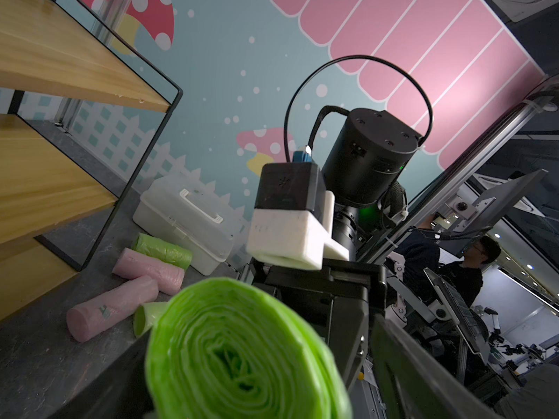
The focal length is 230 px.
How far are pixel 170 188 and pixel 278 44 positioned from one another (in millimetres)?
466

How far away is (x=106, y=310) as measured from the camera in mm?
366

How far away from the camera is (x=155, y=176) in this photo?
76.3 cm

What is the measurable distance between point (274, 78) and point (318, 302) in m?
0.640

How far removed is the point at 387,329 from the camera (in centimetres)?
8.6

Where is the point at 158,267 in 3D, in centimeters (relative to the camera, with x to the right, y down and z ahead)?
(-25.7, 11.5, 48.6)

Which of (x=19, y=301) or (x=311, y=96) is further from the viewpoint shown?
(x=311, y=96)

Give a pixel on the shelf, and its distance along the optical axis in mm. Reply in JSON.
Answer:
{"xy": [4, 174], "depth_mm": 266}

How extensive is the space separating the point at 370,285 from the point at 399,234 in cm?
64.4

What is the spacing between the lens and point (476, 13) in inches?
22.84

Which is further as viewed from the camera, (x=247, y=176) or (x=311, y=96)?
(x=247, y=176)

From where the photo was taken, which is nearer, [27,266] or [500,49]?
[27,266]

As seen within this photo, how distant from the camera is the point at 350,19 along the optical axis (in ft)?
1.972

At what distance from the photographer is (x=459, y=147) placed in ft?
2.190

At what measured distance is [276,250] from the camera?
10.5cm

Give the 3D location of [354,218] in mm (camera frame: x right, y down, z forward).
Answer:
(69, 7, 220)

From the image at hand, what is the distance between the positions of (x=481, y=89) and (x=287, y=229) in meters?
0.796

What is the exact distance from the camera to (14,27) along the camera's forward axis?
0.176 metres
